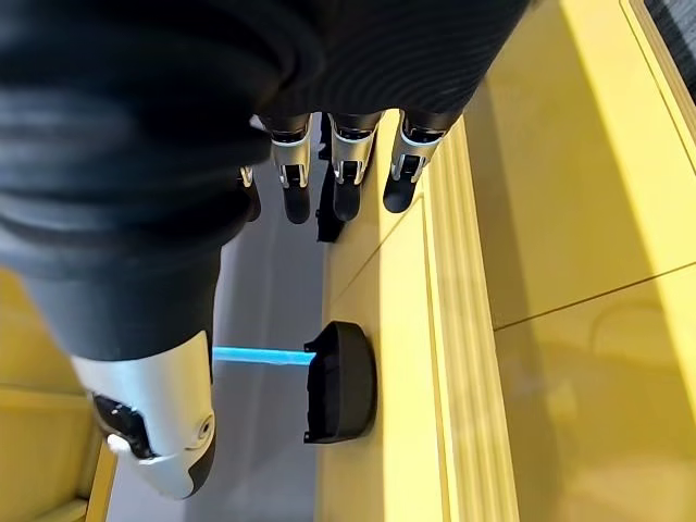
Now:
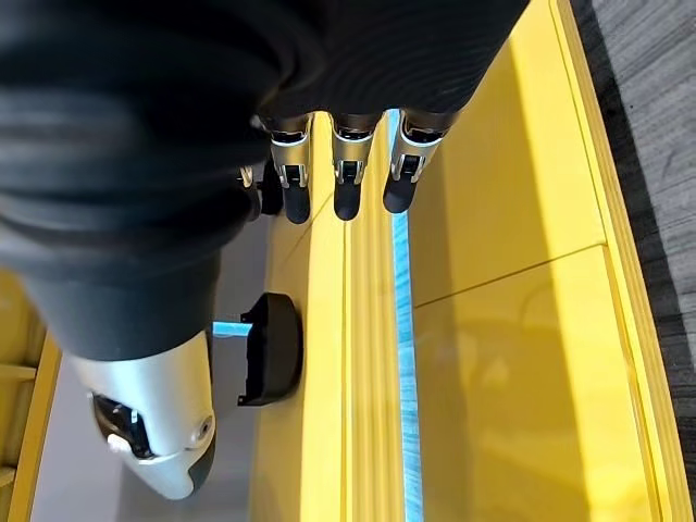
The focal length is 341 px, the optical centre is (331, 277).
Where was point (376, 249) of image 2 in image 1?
[466, 268]
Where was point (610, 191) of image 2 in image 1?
out of view
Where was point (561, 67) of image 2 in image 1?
[643, 63]
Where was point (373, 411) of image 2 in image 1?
[480, 459]
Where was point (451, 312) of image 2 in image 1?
[530, 336]
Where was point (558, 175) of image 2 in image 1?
[654, 177]
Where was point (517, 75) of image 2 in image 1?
[589, 76]
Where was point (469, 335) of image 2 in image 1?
[556, 363]
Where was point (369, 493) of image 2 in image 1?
out of view
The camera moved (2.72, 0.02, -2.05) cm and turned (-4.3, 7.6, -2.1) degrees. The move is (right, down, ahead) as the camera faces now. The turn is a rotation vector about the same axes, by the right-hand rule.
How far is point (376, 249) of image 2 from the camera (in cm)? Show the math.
Same point in image 1: (466, 268)
Lens distortion: small
Corrected for the turn = (466, 268) rotated by (4.3, -7.6, 2.1) degrees = (417, 247)
Parallax in x = 417 − 376 = 41 px
Pixels from centre = 417 − 331 = 86 px
Depth = (focal length × move right − pixels from centre × move ahead) / parallax = (341 × 2.72 − 86 × (-2.05)) / 41 = (927.52 − (-176.3)) / 41 = 1103.82 / 41 = 26.9 cm
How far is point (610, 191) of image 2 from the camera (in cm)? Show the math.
Same point in image 1: out of view, so can't triangulate
Estimated depth ≈ 41.0 cm
